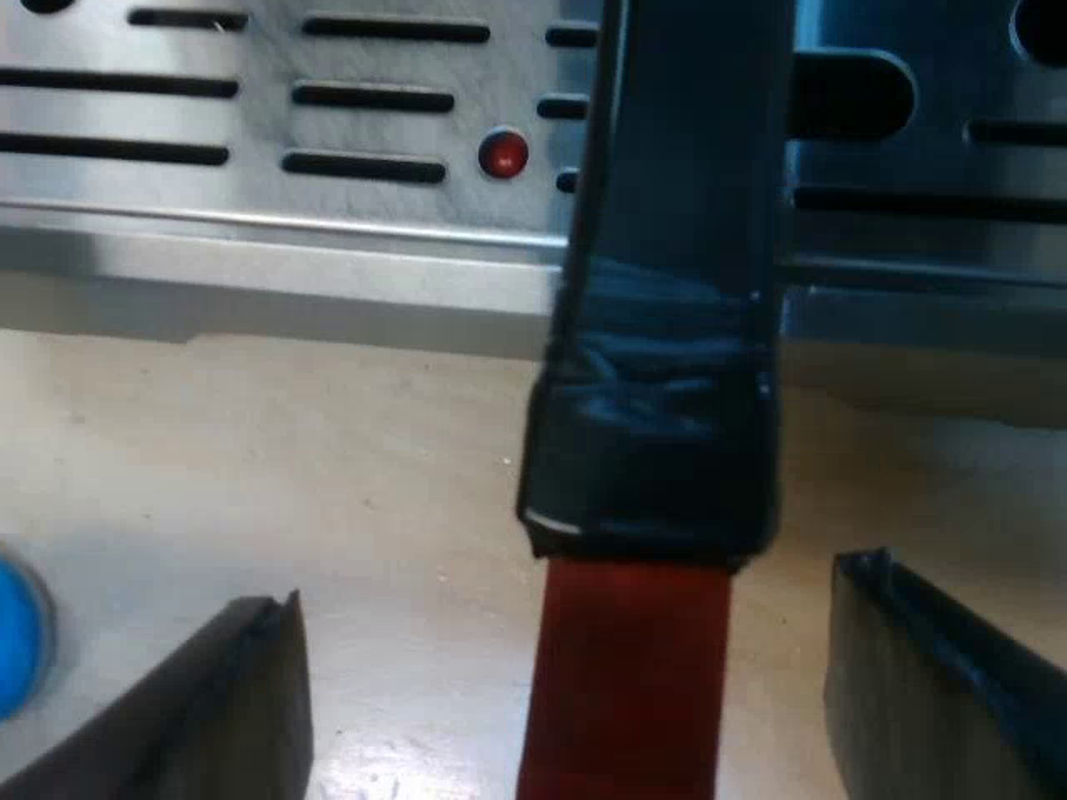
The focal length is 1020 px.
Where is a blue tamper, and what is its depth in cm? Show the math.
Location: (14, 642)
Edge pixels: (28, 570), (28, 704)
Span in pixels = 704 - 570 = 134 px
Actual span ≈ 3.6 cm
Distance = focal length × actual span / span in pixels = 1020 × 3.6 / 134 = 27.4 cm
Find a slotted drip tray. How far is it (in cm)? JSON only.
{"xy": [417, 59], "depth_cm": 22.6}
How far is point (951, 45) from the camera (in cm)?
21.2
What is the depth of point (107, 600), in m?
0.280
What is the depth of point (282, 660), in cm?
9.9
